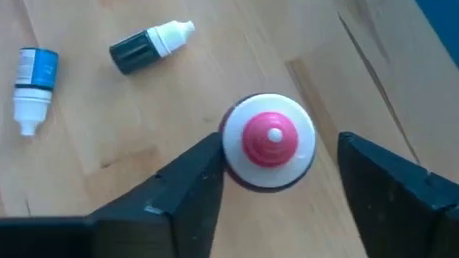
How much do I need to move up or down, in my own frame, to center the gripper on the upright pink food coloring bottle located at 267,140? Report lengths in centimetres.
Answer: up: 1.2 centimetres
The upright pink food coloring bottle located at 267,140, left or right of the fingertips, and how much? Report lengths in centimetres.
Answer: left: 0.8 centimetres
